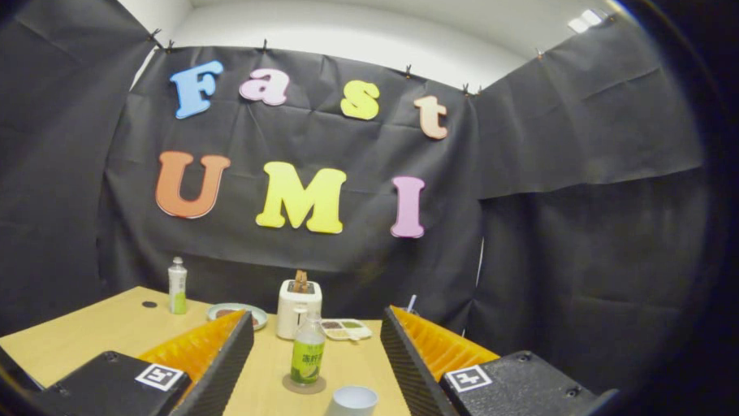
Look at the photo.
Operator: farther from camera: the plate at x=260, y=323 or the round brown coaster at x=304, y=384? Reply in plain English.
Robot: The plate is further away.
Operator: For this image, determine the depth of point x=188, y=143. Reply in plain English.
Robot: Its depth is about 87 centimetres.
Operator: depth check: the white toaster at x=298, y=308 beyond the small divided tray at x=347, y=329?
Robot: nope
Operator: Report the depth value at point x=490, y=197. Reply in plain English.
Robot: Estimated at 121 centimetres.
